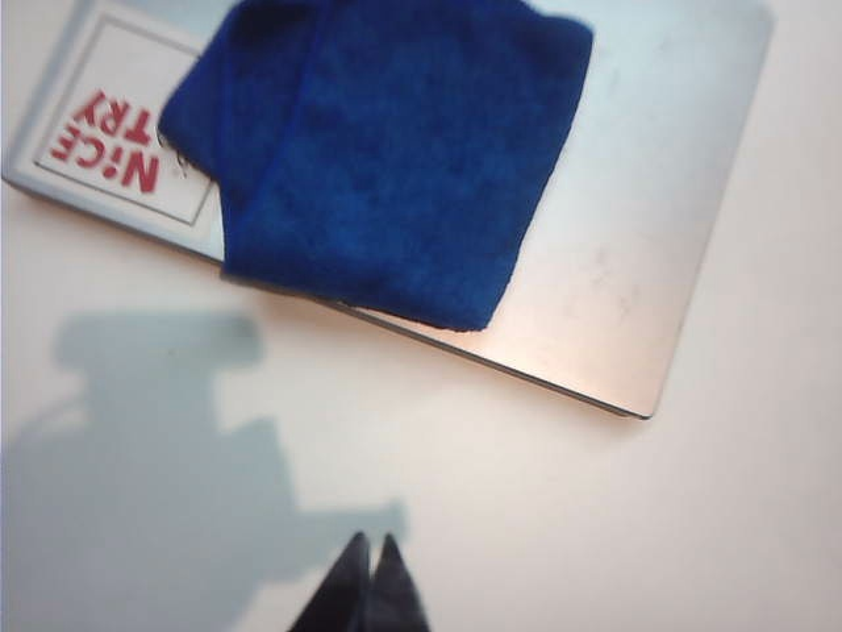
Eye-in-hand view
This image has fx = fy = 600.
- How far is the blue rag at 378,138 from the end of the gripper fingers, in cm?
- Right now, the blue rag at 378,138 is 21.2 centimetres from the gripper tips.
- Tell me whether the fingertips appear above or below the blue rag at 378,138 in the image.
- The fingertips appear below the blue rag at 378,138 in the image.
